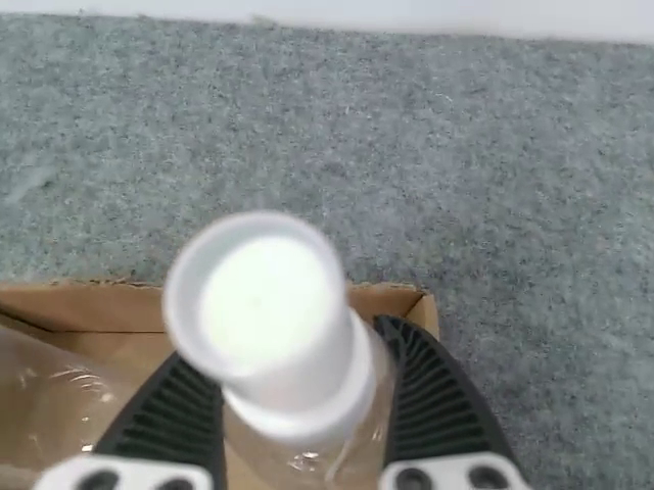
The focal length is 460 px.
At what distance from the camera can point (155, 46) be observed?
362mm

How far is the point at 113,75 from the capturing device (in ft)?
1.16

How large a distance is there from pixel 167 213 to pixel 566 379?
0.875 ft

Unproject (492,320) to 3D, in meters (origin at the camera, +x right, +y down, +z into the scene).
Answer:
(0.098, 0.045, 0.270)

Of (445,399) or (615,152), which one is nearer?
(445,399)

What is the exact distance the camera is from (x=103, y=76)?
354 millimetres

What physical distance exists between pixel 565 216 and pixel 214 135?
0.24 m

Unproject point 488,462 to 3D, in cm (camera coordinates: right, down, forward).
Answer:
(2.7, 3.6, 7.6)

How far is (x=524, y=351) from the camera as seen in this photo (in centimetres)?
26.2

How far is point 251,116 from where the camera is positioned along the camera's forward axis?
1.116 ft

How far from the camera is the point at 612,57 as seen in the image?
337 mm

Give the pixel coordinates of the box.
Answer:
(91,306)

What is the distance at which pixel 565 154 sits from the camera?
0.32m

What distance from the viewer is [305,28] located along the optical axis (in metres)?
0.35

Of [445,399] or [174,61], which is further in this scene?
[174,61]

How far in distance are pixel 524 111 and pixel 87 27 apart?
0.34 metres

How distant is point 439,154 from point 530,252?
91 mm
